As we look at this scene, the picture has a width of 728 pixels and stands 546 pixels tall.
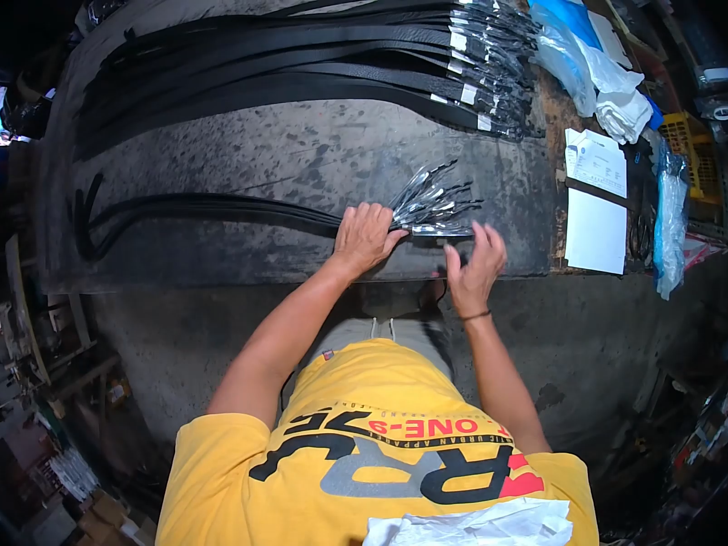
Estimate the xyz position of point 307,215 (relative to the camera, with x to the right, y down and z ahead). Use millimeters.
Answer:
(-108, -110, 522)

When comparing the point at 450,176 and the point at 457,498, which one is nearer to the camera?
the point at 457,498

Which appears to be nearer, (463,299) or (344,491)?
(344,491)

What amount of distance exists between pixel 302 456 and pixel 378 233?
1.141 ft

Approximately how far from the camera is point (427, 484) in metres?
0.175

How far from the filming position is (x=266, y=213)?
522 millimetres

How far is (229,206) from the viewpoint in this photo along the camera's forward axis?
1.735ft

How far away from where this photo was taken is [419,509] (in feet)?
0.473

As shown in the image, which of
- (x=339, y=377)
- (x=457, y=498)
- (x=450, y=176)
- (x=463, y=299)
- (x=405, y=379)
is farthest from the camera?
(x=450, y=176)

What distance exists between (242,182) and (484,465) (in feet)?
1.972

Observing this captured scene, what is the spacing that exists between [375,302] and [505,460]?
1154mm

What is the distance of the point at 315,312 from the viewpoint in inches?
15.60

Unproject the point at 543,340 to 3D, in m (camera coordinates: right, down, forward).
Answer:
(1.082, 0.396, 1.388)

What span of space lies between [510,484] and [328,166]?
21.57 inches

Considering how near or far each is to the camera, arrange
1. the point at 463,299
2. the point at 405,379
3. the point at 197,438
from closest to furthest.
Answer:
the point at 197,438 < the point at 405,379 < the point at 463,299

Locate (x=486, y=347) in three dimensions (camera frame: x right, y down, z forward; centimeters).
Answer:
(19.3, 11.5, 39.8)

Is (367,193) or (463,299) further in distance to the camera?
(367,193)

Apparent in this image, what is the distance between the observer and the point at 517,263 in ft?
1.665

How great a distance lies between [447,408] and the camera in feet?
0.897

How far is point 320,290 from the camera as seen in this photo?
411mm

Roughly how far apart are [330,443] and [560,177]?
2.080ft

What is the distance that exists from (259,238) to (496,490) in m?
0.555

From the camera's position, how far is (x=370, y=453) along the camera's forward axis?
0.192 meters
